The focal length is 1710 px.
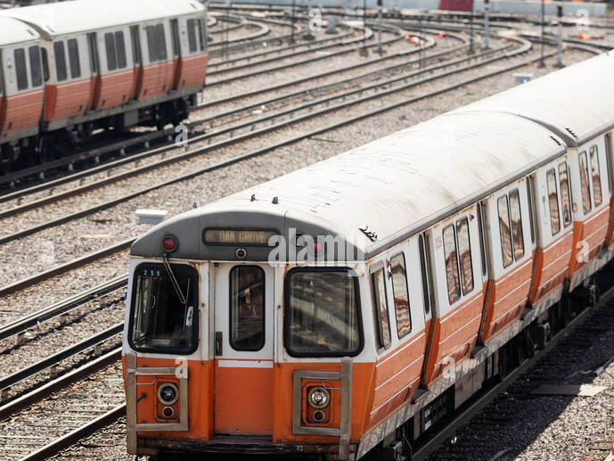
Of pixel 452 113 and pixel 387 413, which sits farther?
pixel 452 113

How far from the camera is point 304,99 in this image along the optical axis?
39.3m

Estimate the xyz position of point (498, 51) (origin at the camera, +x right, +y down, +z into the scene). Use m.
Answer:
(5.33, -4.98, 47.85)

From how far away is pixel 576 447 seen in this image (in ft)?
52.6

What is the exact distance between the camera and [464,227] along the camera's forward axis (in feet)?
51.9

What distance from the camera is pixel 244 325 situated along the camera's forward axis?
43.3 feet

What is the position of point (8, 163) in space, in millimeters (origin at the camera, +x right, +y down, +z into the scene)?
(-5381, -1203, 31002)

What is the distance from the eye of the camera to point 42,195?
2902 centimetres

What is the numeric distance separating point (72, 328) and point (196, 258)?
7.76m

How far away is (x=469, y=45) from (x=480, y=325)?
3374cm

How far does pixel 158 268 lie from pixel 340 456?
2.02 metres

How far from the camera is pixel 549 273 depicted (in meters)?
18.5

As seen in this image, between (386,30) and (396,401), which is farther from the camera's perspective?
(386,30)

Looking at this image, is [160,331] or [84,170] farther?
[84,170]

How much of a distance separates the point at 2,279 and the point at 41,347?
3296 mm

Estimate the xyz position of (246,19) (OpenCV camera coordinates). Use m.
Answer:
(-2.01, -6.99, 57.09)

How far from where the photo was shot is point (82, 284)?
22630 millimetres

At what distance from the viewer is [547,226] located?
60.2 ft

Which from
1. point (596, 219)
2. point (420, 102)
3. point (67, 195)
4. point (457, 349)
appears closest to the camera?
point (457, 349)

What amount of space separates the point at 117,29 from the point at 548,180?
1671cm

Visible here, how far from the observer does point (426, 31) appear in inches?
2125

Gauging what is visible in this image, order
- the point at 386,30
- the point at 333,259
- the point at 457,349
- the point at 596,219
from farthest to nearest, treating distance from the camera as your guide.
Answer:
the point at 386,30, the point at 596,219, the point at 457,349, the point at 333,259

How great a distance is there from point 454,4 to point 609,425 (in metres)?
43.7
